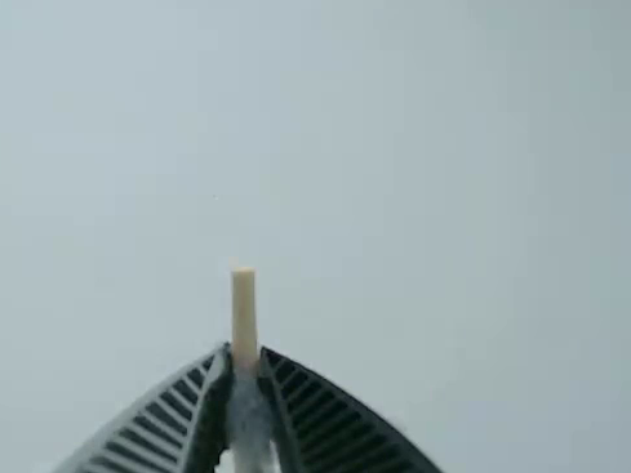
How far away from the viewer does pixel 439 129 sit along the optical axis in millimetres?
514

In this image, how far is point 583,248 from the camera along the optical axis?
1.681 feet

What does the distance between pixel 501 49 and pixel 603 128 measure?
11.6cm

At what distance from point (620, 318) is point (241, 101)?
371 mm

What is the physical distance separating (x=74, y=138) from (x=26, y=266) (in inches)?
4.25

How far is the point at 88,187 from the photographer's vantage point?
0.46 m

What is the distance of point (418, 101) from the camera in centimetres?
51.6

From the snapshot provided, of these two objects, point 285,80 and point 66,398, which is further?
point 285,80

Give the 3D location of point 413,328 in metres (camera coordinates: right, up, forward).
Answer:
(0.080, -0.075, 0.475)

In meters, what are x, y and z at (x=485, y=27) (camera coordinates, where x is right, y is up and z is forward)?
(0.154, 0.189, 0.541)

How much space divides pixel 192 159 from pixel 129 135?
0.176 ft

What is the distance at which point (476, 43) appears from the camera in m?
0.54

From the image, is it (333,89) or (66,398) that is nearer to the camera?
(66,398)

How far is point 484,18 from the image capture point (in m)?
0.54

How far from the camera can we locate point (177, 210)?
0.47m

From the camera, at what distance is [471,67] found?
53.1 cm

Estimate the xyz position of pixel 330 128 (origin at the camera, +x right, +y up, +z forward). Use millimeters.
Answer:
(13, 92, 499)

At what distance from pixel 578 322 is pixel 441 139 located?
194 mm

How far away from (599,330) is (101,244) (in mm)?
418

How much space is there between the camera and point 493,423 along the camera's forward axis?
46.8cm
